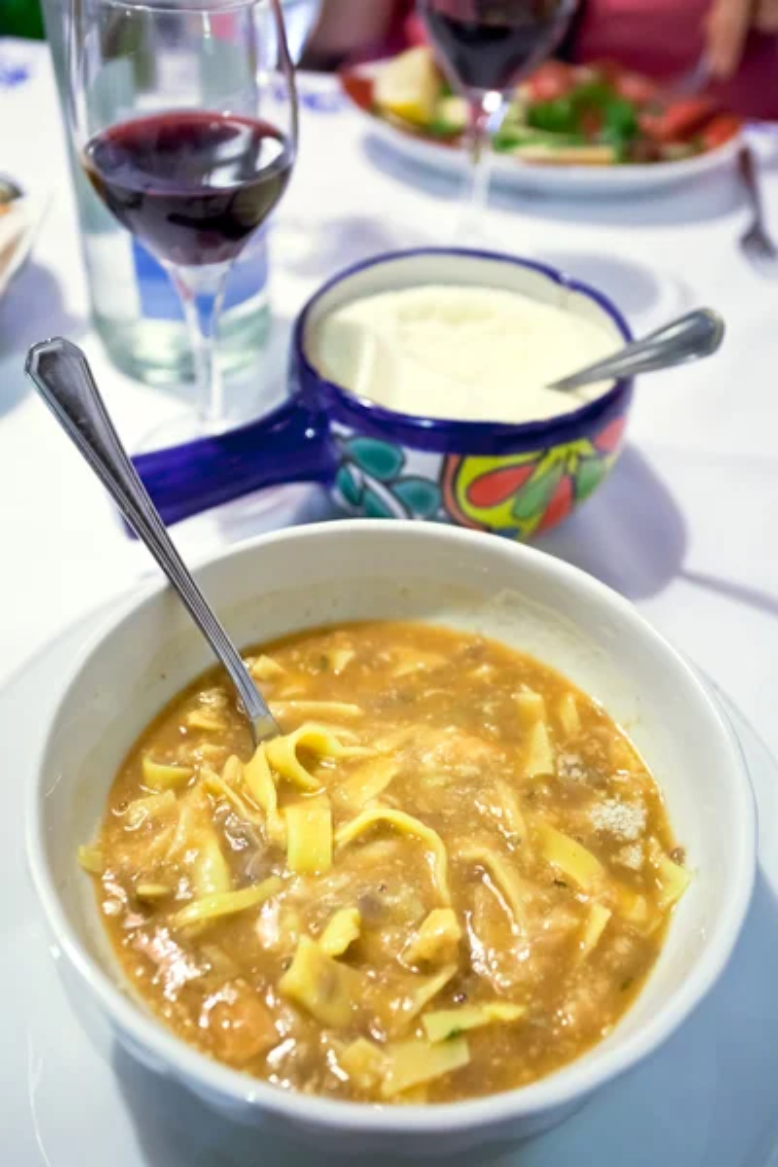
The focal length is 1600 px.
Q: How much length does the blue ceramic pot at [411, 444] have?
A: Approx. 18.6 cm.
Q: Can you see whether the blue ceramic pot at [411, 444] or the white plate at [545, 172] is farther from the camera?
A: The white plate.
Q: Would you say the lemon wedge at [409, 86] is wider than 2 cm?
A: Yes.
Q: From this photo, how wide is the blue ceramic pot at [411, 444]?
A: Approx. 9.9 cm.
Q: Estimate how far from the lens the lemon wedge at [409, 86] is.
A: Approx. 96.3 cm.
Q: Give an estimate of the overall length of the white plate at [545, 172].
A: Approx. 21.2 cm.
